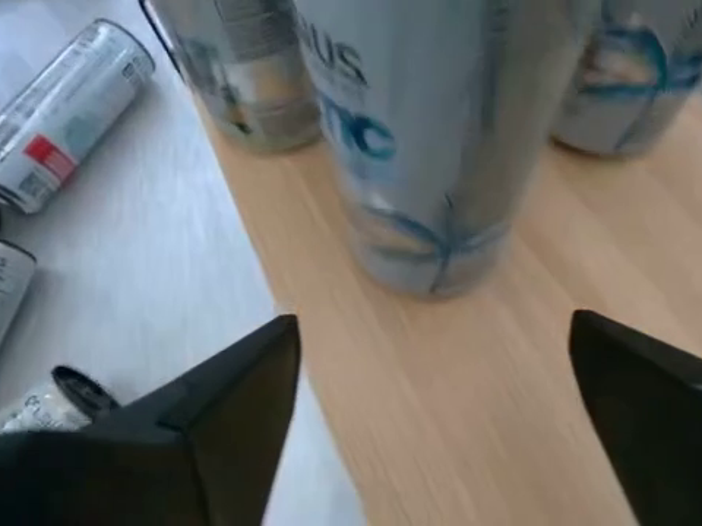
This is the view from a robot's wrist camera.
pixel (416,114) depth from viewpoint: 8.9 centimetres.
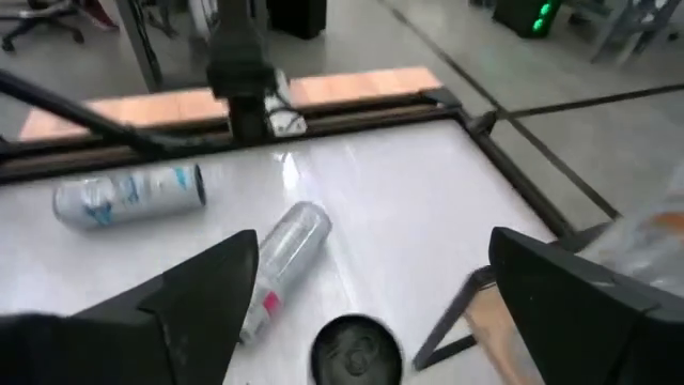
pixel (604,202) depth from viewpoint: 169.2 centimetres.
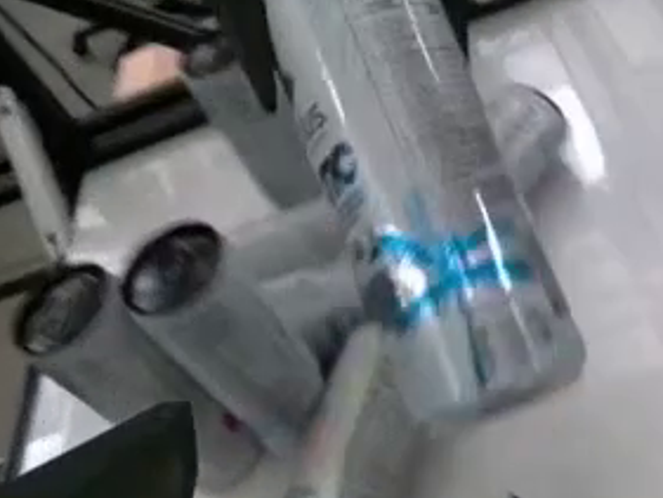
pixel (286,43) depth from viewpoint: 22.6 centimetres.
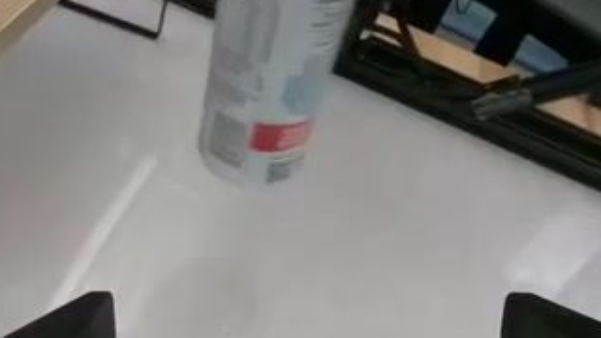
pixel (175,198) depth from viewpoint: 39.2 centimetres.
